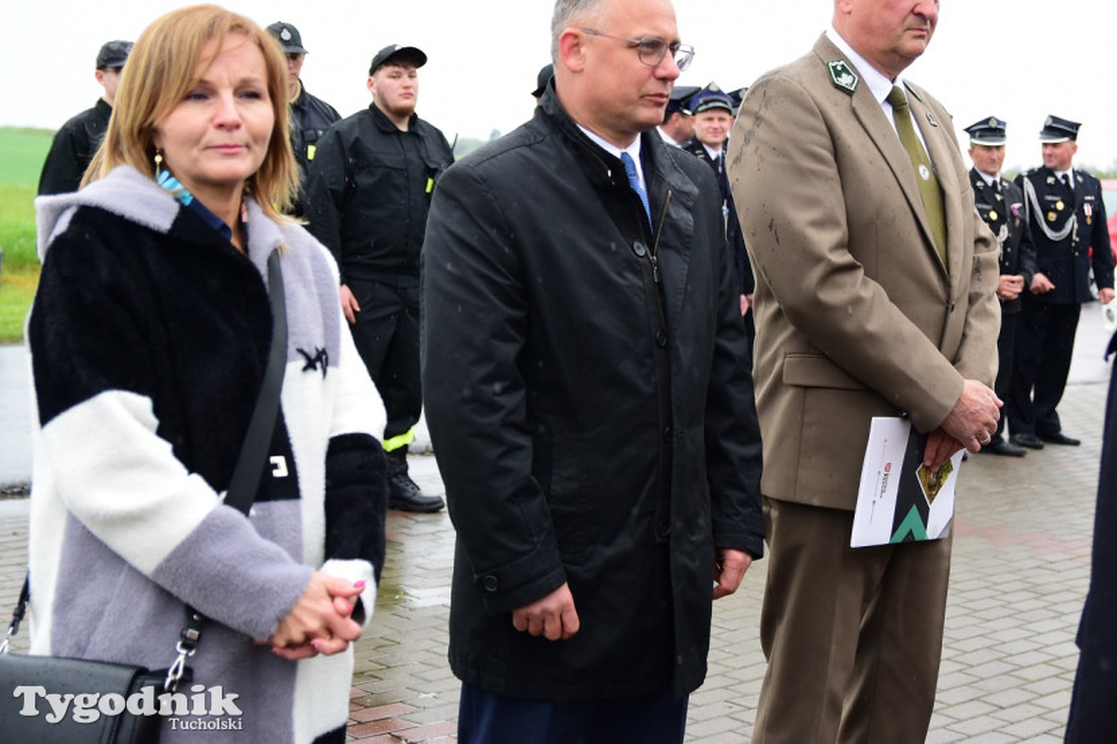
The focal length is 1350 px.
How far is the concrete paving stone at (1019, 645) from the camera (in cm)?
548.4
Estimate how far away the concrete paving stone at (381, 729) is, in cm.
432.8
